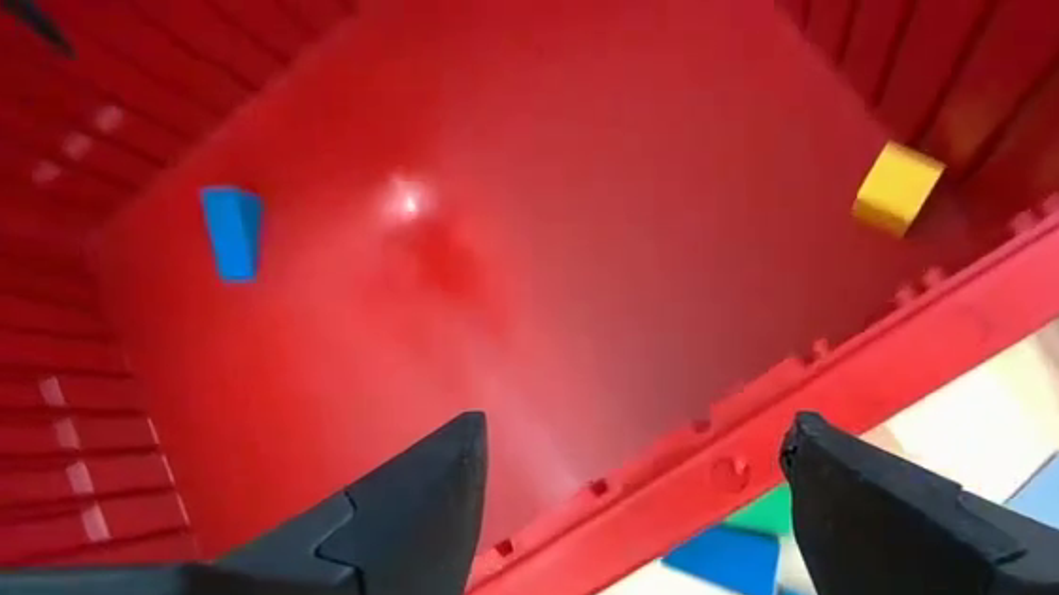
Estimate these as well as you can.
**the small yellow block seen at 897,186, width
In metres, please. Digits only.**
0.031

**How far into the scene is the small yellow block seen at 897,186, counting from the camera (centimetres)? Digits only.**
30.8

